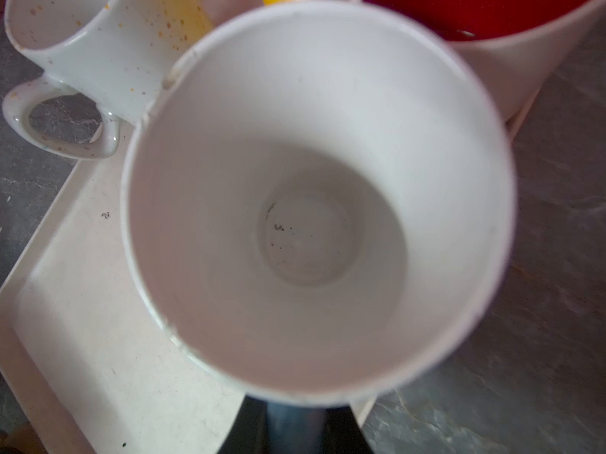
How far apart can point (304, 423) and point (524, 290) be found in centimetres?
13.3

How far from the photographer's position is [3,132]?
10.31 inches

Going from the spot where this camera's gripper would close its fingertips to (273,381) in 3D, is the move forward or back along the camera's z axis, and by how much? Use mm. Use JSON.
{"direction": "back", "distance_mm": 47}

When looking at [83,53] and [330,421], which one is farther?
[83,53]

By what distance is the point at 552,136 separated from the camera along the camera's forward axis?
14.5 centimetres

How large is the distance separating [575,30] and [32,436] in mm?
348

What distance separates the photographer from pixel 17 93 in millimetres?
117

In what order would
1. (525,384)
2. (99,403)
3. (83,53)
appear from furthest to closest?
(99,403)
(525,384)
(83,53)

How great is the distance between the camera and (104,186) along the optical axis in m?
0.21

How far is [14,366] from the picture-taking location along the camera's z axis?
0.609ft

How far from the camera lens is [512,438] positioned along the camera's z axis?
0.414 feet

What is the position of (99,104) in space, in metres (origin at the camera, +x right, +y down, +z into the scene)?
(-0.122, -0.069, 0.144)

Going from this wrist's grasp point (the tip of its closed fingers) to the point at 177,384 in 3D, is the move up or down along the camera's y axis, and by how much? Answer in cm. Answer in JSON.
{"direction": "down", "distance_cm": 4.7}

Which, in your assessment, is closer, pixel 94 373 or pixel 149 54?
pixel 149 54

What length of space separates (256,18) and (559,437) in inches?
7.61

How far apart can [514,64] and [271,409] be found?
0.12 meters

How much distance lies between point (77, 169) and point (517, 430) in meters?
0.33

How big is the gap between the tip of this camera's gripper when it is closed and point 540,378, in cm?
12.3

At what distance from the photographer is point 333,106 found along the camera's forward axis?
7.1 cm

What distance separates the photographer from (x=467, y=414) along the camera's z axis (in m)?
0.13

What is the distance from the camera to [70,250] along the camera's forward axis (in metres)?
0.20

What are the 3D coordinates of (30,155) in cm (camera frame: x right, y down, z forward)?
(-27.9, -6.8, 24.3)

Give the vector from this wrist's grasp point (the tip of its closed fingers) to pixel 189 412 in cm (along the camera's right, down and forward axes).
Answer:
(-6.4, 6.0, 6.2)

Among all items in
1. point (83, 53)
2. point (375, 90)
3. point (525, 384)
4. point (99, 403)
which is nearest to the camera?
point (375, 90)

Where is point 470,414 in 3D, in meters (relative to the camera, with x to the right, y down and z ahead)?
(0.081, 0.085, 0.131)

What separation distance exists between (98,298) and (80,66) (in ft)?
0.50

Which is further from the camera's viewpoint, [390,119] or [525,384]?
[525,384]
